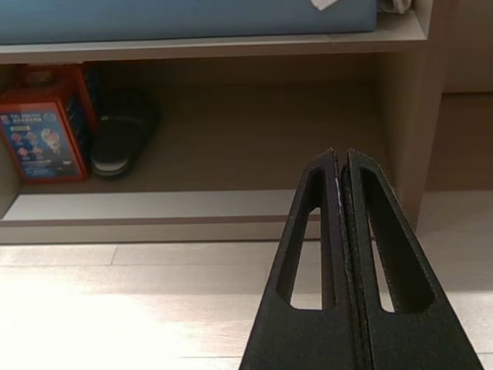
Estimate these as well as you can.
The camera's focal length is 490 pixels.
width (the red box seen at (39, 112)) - 15.9 centimetres.
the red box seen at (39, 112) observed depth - 92.1 centimetres.
